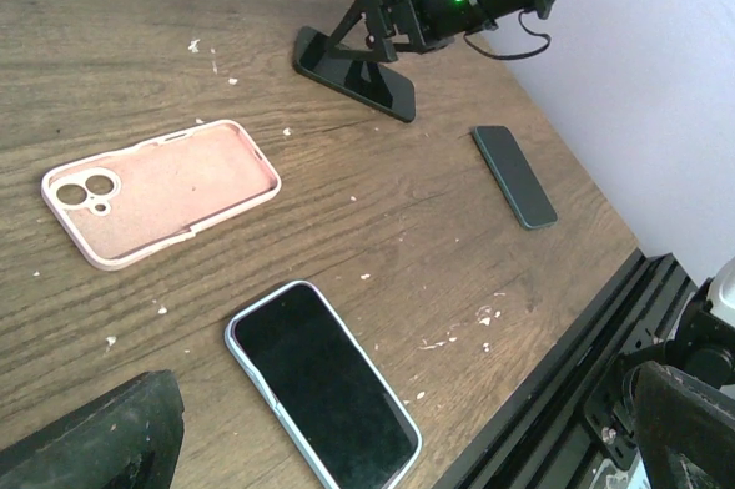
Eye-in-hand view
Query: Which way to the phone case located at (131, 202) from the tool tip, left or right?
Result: left
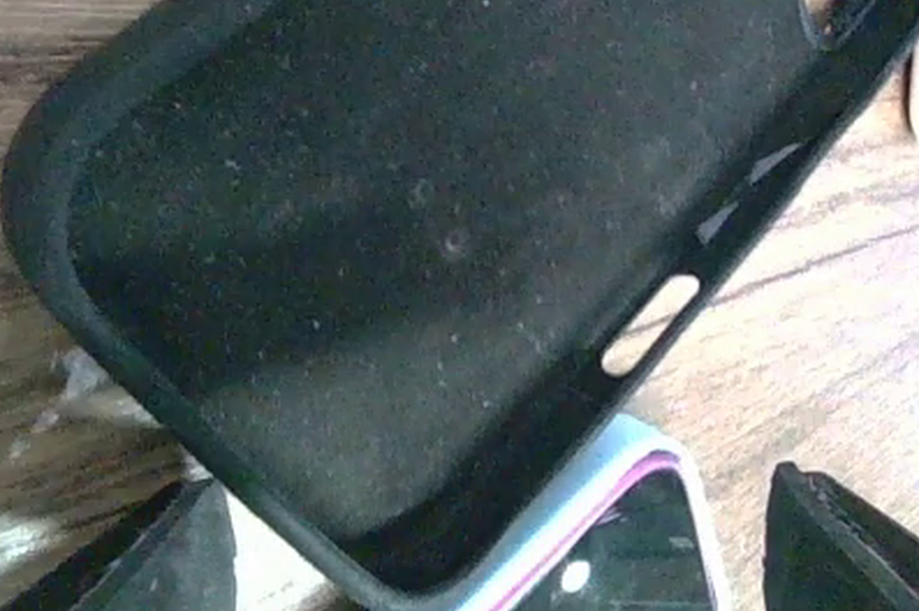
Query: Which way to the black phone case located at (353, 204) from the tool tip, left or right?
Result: left
